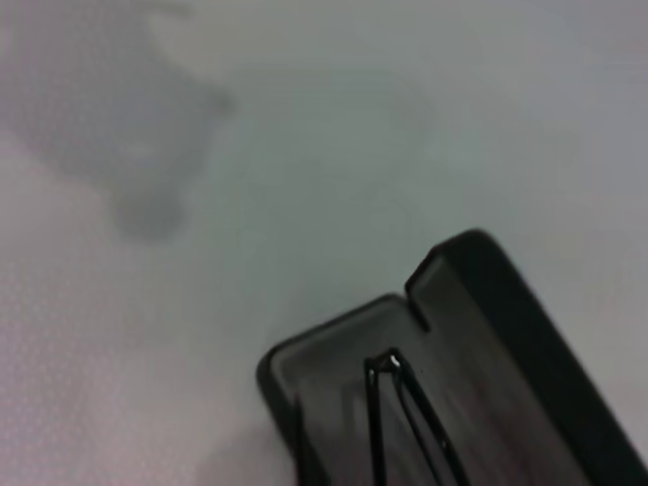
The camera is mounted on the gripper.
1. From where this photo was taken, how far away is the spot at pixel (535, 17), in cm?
Approximately 28.6 centimeters
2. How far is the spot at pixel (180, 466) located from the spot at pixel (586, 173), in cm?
Approximately 19.9 centimeters
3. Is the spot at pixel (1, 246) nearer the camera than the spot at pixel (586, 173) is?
Yes
